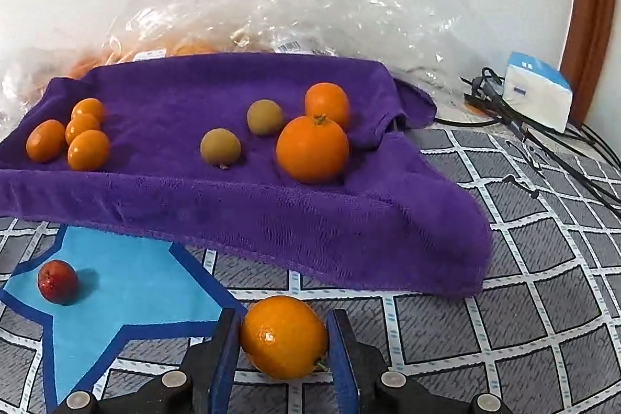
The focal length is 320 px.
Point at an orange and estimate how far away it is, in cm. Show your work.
Location: (283, 336)
Opposite edges: (248, 311), (318, 362)
Size in pixels = sqrt((318 - 248)^2 + (362 - 311)^2) = 87 px
True size: about 3.0 cm
Distance from the camera = focal length * true size / size in pixels = 320 * 3.0 / 87 = 11.0 cm
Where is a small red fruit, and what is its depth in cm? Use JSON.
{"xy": [56, 281], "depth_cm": 13.4}
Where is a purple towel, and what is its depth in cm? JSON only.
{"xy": [235, 204], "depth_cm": 14.1}
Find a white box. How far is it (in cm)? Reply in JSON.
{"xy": [537, 89], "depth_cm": 25.3}
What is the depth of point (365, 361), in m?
0.088
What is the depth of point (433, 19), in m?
0.286
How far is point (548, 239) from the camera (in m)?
0.147
